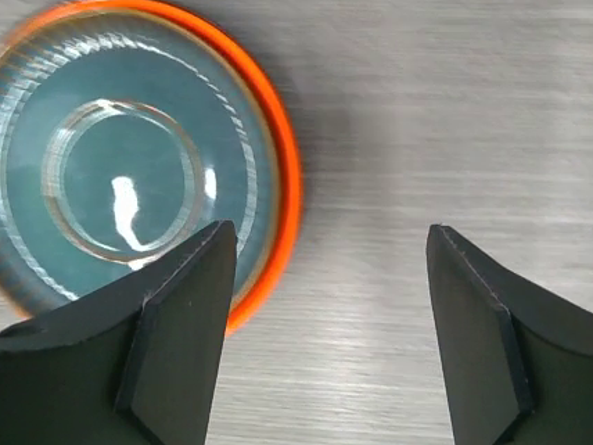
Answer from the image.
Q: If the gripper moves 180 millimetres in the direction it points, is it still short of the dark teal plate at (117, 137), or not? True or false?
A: False.
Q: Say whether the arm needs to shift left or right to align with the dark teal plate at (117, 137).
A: Left, as far as I can tell.
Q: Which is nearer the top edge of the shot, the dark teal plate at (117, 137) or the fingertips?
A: The dark teal plate at (117, 137) is closer to the top edge than the fingertips.
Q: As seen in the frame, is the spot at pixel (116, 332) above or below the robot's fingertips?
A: In the frame, the spot at pixel (116, 332) is below the robot's fingertips.
